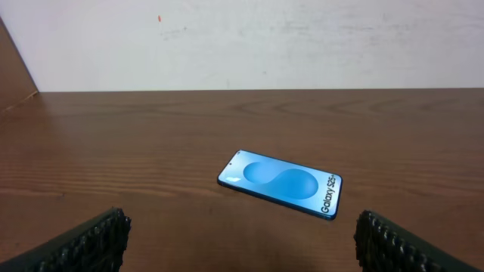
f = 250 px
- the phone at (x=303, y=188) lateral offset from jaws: right 3.0 inches
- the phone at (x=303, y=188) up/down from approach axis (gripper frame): down 5.0 inches
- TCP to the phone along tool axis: 7.2 inches
